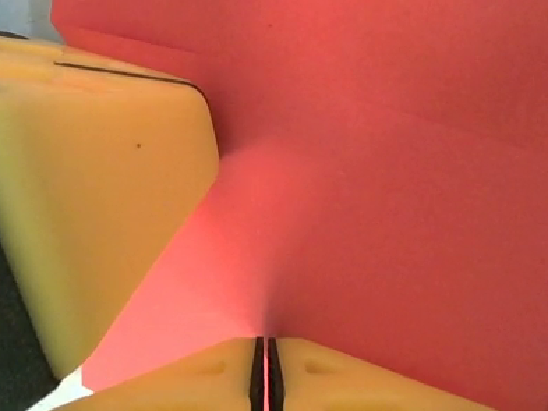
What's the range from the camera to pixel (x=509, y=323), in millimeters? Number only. 77
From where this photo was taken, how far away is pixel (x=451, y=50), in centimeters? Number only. 6.7
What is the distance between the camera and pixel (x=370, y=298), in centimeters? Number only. 8.7
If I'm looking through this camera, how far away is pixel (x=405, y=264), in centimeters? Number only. 8.2
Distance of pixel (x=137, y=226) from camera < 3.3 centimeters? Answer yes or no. No.
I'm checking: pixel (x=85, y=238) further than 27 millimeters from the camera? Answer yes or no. Yes.
